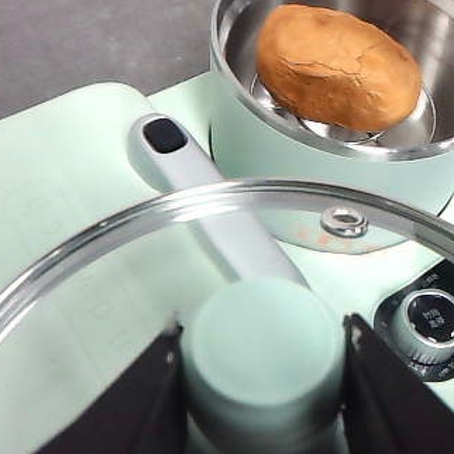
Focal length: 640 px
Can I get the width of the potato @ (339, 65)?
6.1 centimeters
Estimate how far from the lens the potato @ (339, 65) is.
32.8 centimeters
